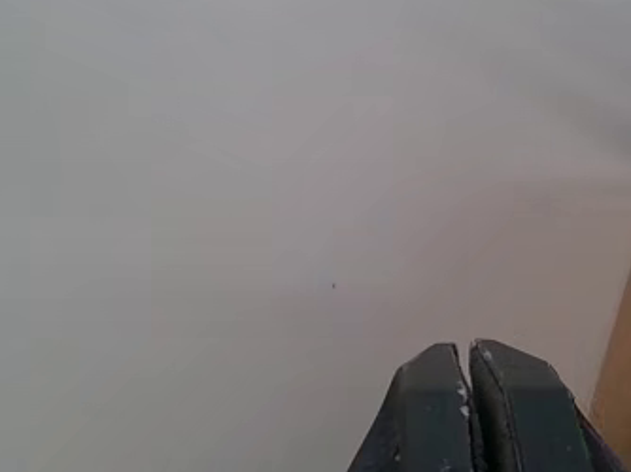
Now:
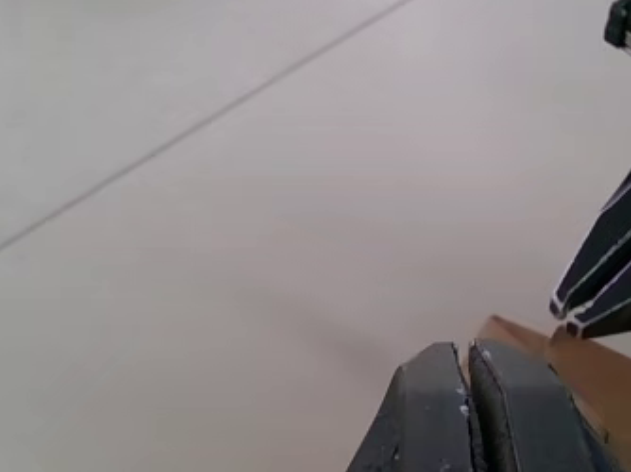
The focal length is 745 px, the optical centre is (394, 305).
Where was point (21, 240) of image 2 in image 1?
out of view
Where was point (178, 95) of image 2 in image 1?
out of view
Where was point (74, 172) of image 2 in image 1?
out of view
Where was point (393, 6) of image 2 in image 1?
out of view
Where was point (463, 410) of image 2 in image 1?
on the gripper
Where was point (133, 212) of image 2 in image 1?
out of view
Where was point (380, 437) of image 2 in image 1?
on the gripper
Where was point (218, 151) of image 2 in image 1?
out of view
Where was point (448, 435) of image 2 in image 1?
on the gripper
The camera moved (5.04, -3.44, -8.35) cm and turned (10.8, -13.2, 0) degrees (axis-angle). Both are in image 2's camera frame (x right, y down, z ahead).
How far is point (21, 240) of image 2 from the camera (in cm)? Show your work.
Match in image 1: out of view, so can't triangulate
Depth ~ 26.6 cm
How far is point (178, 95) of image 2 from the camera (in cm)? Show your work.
Match in image 1: out of view, so can't triangulate
Depth ~ 33.9 cm
